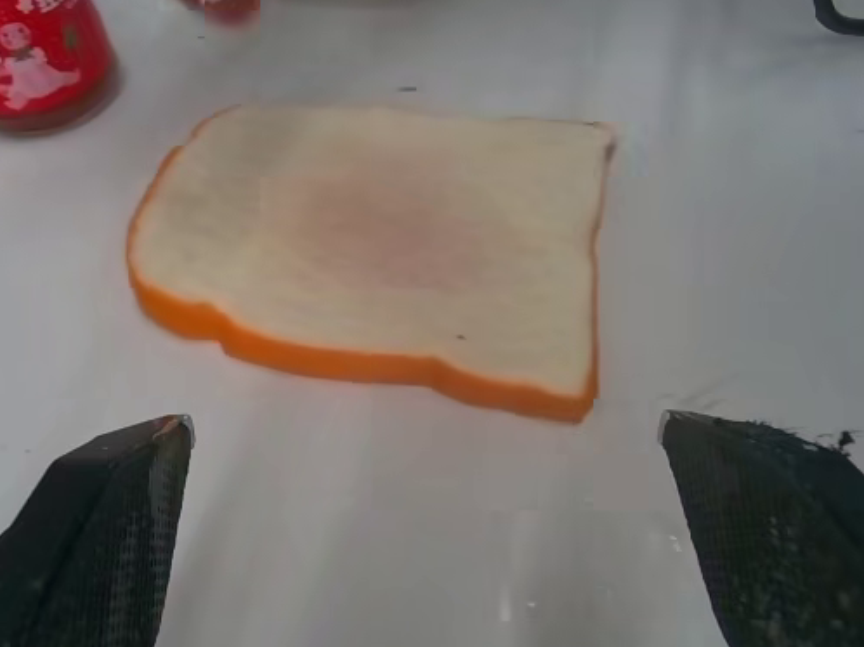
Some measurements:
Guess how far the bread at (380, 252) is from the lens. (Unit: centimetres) 20.0 centimetres
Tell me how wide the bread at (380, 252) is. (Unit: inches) 5.3 inches
